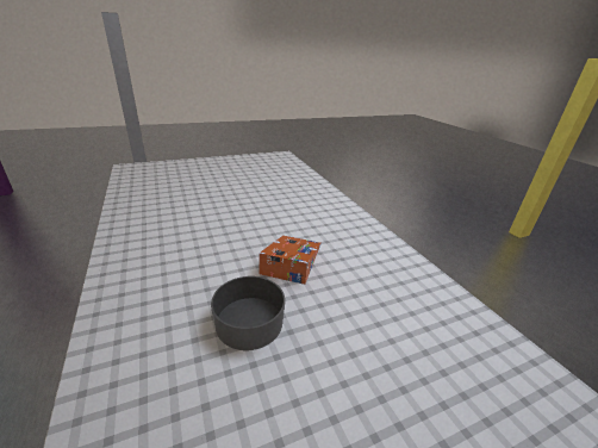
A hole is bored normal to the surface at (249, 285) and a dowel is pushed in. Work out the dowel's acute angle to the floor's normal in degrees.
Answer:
87
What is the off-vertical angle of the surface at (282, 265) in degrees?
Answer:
1
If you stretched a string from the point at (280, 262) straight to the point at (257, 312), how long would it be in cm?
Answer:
11
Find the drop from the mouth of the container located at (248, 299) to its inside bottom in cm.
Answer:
5
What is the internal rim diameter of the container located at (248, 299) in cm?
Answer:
12
